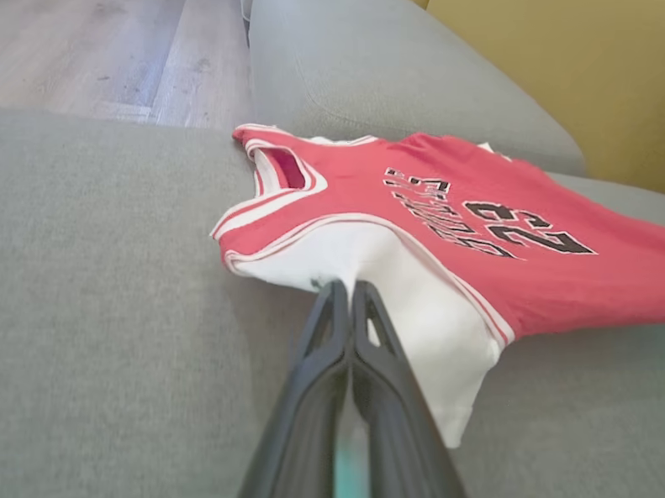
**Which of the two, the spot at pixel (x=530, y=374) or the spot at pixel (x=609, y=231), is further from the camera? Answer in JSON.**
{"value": "spot at pixel (x=609, y=231)"}

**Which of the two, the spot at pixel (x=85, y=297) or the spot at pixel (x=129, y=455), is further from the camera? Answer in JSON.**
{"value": "spot at pixel (x=85, y=297)"}

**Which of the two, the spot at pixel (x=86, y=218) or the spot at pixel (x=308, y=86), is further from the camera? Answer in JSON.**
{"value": "spot at pixel (x=308, y=86)"}

